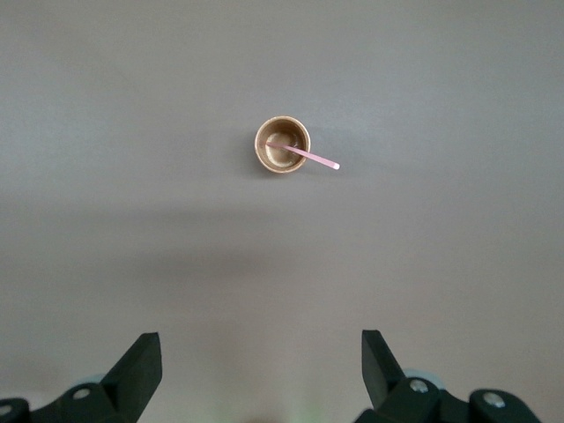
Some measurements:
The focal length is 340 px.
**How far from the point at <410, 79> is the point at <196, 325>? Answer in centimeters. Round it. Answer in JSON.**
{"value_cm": 61}

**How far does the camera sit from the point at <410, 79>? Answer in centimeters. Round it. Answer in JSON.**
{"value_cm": 60}

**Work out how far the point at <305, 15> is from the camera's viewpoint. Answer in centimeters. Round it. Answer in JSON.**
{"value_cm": 58}

